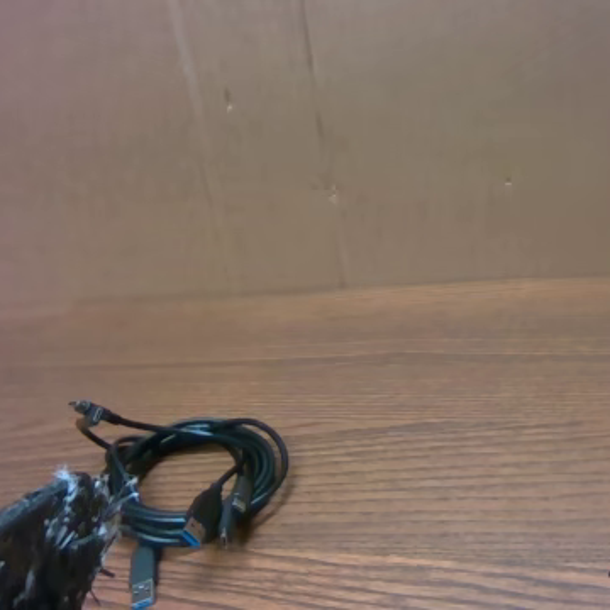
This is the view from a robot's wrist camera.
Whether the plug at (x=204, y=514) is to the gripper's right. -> no
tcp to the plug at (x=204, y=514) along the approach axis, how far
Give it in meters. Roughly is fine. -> Looks like 0.17 meters.
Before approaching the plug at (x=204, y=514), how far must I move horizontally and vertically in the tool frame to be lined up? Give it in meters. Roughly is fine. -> You'd move 0.11 meters to the left and 0.17 meters down.
